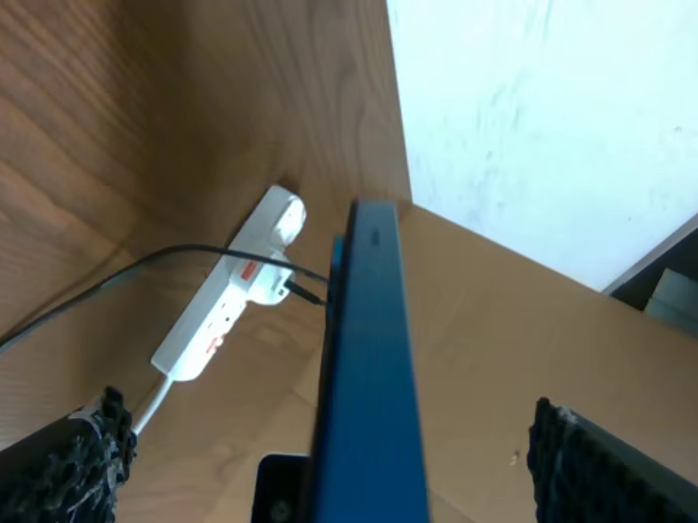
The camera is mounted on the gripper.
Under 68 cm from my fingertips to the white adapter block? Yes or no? yes
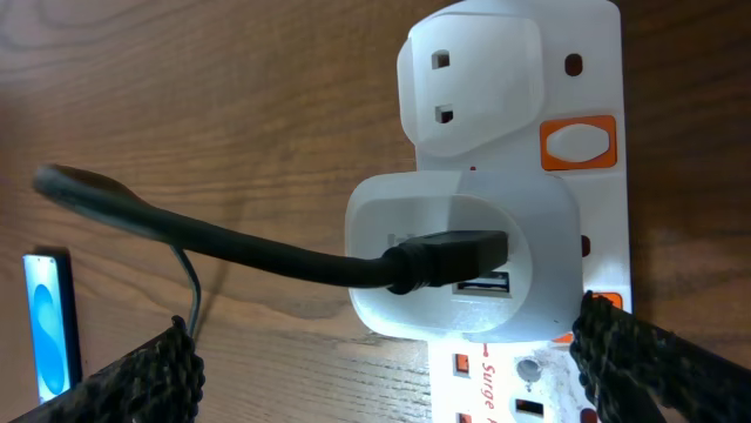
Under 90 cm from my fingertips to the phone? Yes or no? yes
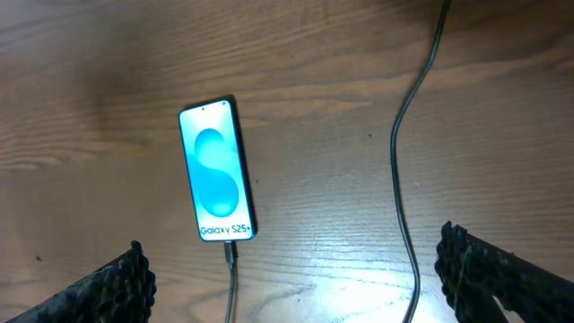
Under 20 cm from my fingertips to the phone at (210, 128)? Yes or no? no
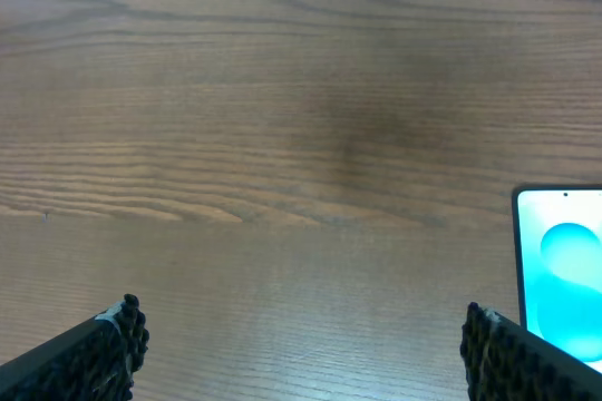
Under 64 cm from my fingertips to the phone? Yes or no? yes
